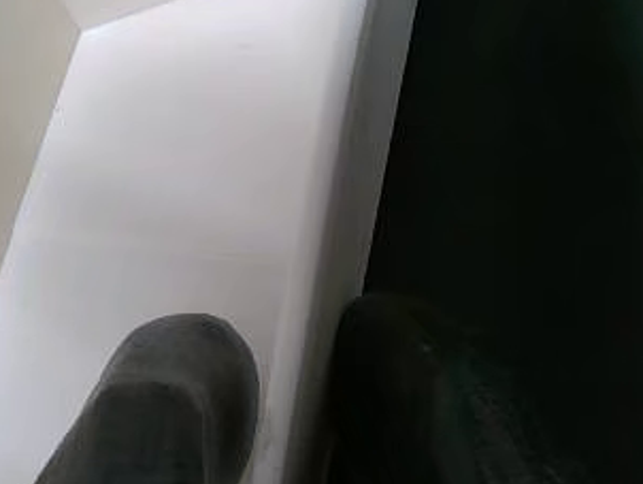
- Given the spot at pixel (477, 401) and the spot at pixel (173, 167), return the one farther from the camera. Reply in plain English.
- The spot at pixel (173, 167) is deeper.
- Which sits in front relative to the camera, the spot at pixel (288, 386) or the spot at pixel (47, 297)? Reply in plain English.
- The spot at pixel (288, 386) sits closer.
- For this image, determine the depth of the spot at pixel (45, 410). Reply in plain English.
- About 12.8 cm.
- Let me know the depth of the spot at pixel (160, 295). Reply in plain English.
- 13.6 cm.
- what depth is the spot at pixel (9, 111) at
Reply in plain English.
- Maybe 14.4 cm.
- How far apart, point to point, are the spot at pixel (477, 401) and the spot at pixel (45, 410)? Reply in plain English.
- 8.1 cm
